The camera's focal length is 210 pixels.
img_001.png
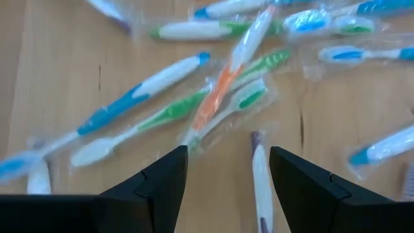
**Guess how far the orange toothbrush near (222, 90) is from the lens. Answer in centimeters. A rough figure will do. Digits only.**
16

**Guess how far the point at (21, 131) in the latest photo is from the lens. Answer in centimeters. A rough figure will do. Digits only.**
17

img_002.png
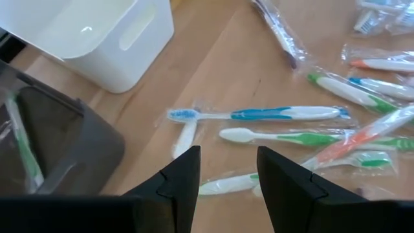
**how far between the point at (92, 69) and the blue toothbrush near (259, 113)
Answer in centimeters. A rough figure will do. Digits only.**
17

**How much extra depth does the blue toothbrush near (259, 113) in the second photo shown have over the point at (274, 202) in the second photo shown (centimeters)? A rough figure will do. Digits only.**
13

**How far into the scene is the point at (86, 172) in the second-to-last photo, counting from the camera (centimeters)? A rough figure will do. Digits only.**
16

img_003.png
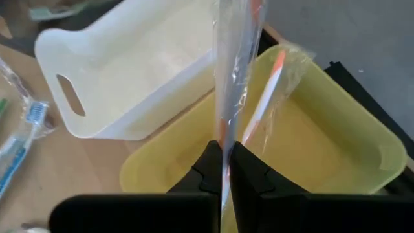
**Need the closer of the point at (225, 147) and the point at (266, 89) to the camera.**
point at (225, 147)

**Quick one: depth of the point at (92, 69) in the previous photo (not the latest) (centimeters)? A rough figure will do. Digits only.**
20

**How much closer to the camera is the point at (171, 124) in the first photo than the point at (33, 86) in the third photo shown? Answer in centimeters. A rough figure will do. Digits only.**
14

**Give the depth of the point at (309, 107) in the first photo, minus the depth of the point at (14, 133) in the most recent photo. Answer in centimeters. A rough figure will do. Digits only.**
-11

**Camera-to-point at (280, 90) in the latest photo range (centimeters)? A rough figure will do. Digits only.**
18

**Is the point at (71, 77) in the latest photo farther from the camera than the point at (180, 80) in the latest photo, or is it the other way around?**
point at (71, 77) in the latest photo

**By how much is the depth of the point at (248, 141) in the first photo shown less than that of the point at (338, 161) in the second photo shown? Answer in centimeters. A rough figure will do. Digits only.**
3

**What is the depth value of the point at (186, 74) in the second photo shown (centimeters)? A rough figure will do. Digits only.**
25

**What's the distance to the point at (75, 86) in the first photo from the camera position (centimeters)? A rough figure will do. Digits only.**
18

